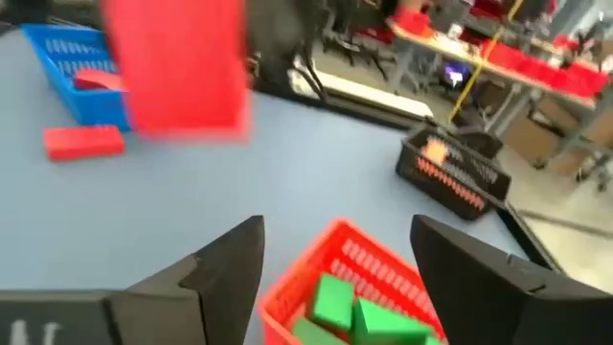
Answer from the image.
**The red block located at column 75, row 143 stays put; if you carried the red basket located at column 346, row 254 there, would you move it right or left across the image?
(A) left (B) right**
A

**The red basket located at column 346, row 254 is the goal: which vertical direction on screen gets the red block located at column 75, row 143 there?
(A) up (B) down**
B

